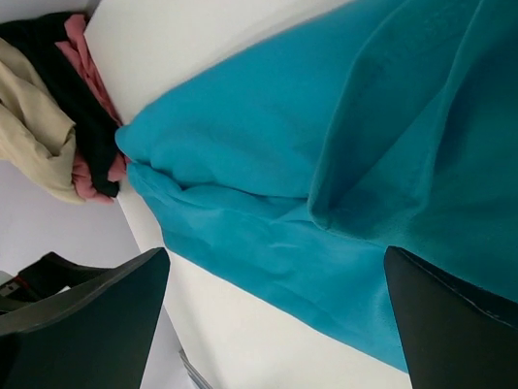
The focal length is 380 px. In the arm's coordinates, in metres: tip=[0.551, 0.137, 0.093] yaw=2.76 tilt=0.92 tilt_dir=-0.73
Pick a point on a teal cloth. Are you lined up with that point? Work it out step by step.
Teal cloth: pixel (388, 122)
Going straight down, the gripper lands at: (371, 202)
Gap right in the picture ≈ 0.000 m
Gap up in the picture ≈ 0.040 m
Picture right, in the arm's axes = (cos(yaw), sin(yaw)) = (cos(2.76), sin(2.76)) = (-0.928, 0.372)
Picture up, in the arm's axes = (-sin(yaw), cos(yaw)) = (-0.372, -0.928)
Move = gap right × picture right + gap up × picture up = 0.000 × (-0.928, 0.372) + 0.040 × (-0.372, -0.928) = (-0.015, -0.037) m
Target = tip + move = (0.551, 0.137) + (-0.015, -0.037) = (0.536, 0.100) m
Length of the move = √((-0.015)² + (-0.037)²) = 0.040 m
Lined up (within 0.02 m)? 0.040 ≥ 0.02, so no
